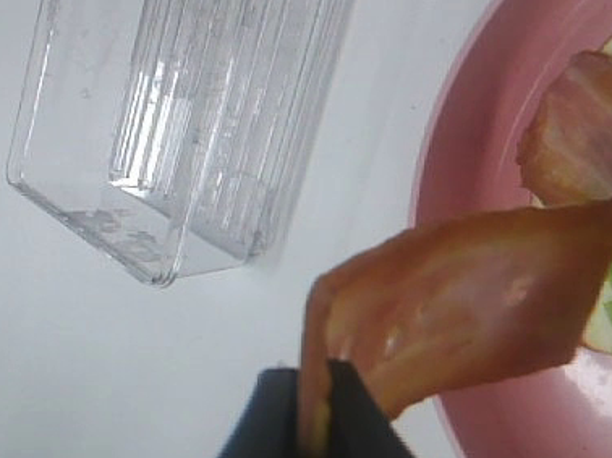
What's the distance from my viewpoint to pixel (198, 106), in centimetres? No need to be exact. About 36cm from the camera.
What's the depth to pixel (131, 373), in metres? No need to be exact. Looks like 0.39m.
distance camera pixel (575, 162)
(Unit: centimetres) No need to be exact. It's 22cm away.
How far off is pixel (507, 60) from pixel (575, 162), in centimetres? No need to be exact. Straight line: 4cm.
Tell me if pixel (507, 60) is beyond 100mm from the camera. Yes
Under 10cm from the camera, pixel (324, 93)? No
